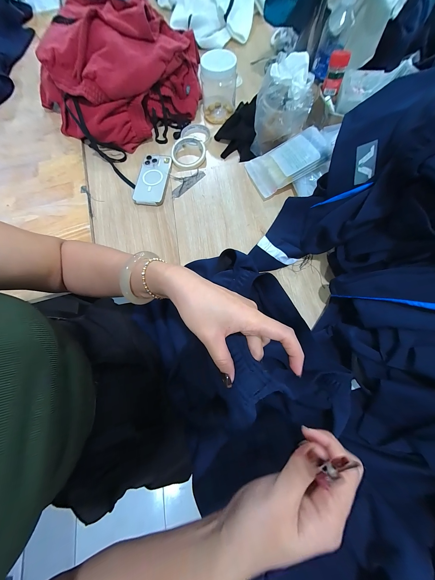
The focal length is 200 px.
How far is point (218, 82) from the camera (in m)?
0.520
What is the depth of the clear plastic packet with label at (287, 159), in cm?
46.3
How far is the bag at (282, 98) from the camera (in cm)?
45.4
